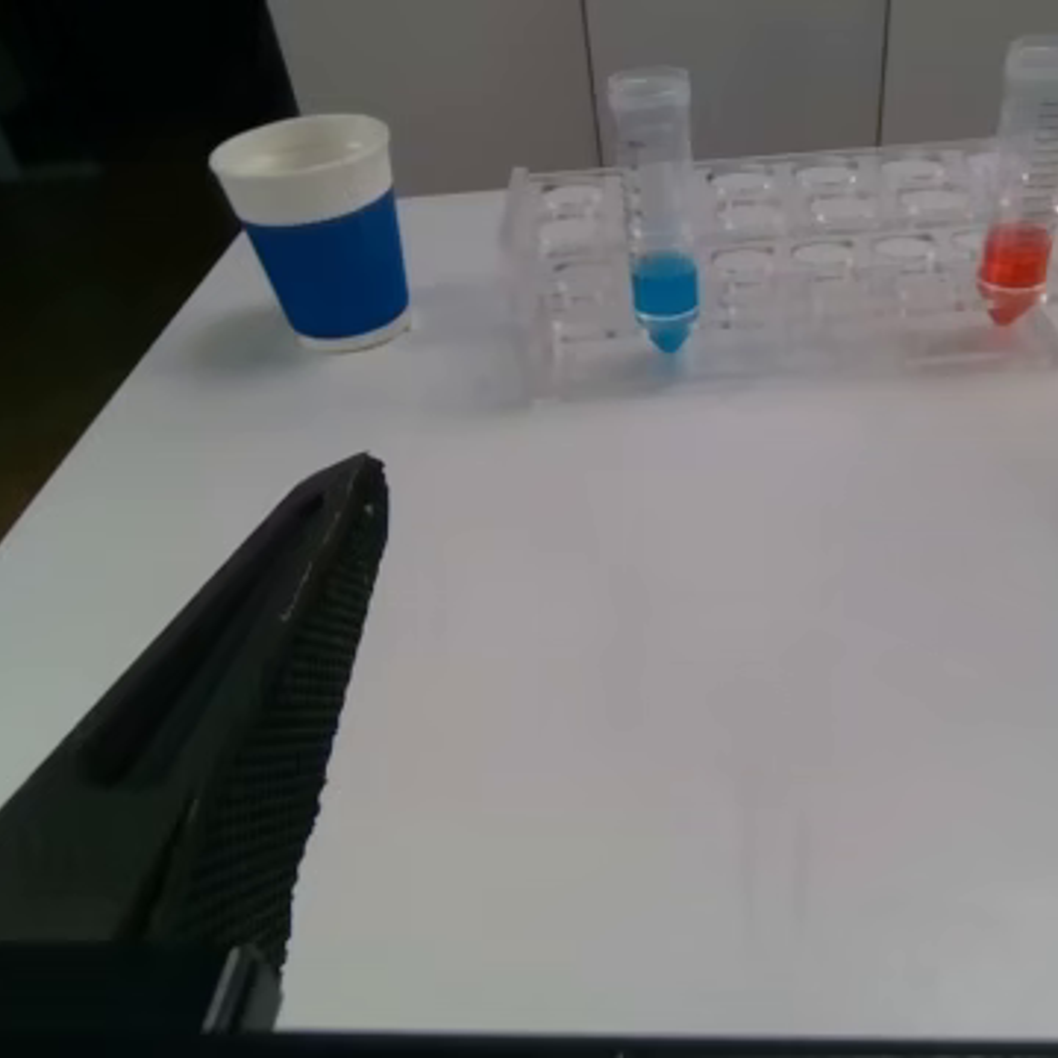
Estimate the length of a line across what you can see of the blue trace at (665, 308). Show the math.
True span: about 4.2 cm
Edge pixels: (665, 251), (665, 351)
Span in pixels = 351 - 251 = 100 px
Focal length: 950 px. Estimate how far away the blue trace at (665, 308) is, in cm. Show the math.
Depth = focal length * true span / span in pixels = 950 * 4.2 / 100 = 39.9 cm
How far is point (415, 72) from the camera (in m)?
1.169
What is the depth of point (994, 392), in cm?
39.6
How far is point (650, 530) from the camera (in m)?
0.346
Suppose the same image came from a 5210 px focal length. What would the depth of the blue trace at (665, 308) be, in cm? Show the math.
Depth = focal length * true span / span in pixels = 5210 * 4.2 / 100 = 218.8 cm
